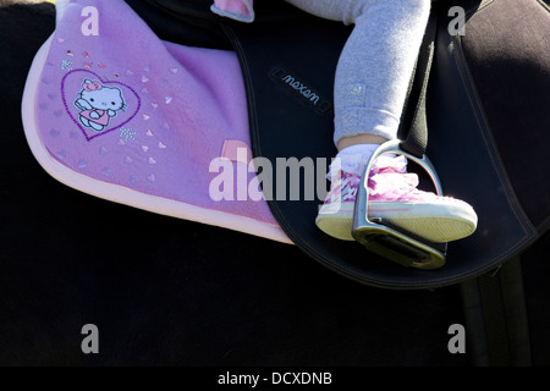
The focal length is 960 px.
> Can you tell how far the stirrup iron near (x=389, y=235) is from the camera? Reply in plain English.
I'd estimate 1.048 metres.
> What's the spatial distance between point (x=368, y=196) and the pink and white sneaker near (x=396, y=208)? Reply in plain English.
About 0.042 metres, straight-line.
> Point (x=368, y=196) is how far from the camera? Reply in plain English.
Roughly 1.070 metres.
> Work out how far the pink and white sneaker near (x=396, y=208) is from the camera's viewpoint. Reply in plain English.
Its depth is about 1.042 metres.
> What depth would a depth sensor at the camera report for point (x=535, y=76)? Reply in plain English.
1.167 metres or so.
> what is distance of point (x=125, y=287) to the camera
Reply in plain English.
Somewhere near 1.163 metres.
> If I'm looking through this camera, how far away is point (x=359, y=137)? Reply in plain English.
It's about 1.104 metres away.
